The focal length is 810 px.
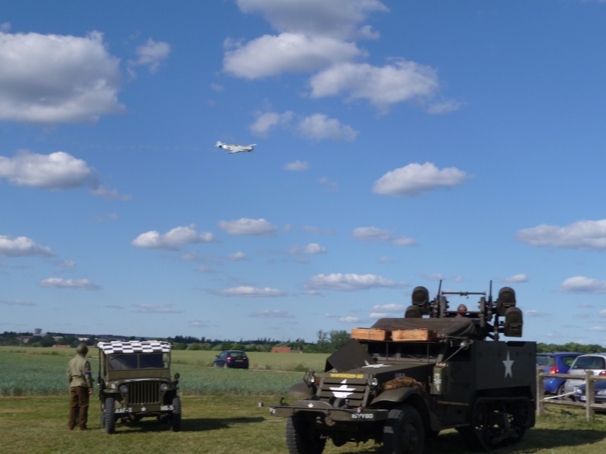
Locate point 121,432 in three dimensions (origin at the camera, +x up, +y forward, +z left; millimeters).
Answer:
(-4197, 16469, 3702)

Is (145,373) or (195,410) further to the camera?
(195,410)

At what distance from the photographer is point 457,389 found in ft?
43.9

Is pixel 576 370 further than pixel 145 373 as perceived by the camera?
Yes

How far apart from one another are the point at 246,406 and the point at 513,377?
30.0 ft

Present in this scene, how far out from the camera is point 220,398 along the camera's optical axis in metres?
25.3

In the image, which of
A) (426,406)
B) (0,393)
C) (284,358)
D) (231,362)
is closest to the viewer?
(426,406)

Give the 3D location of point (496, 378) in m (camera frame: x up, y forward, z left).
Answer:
(-2.72, 14.48, -3.47)

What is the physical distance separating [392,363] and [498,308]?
3149 millimetres

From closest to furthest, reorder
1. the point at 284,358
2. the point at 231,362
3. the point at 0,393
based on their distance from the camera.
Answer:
1. the point at 0,393
2. the point at 231,362
3. the point at 284,358

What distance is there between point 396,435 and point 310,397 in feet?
5.28

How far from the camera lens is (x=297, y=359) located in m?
70.1

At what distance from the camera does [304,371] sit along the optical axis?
49031 mm

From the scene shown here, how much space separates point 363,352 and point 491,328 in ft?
10.4

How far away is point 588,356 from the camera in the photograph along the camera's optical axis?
22.7 meters

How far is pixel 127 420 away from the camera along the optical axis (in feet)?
60.4

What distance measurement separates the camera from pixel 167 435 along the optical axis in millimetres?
15961

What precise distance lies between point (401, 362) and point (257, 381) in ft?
70.9

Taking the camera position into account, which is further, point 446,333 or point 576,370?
point 576,370

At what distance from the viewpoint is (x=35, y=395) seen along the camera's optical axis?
25.8 meters

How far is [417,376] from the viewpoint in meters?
12.8

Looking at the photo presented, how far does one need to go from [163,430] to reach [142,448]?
283 cm

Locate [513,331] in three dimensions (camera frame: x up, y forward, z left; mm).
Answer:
(-1985, 15266, -3976)
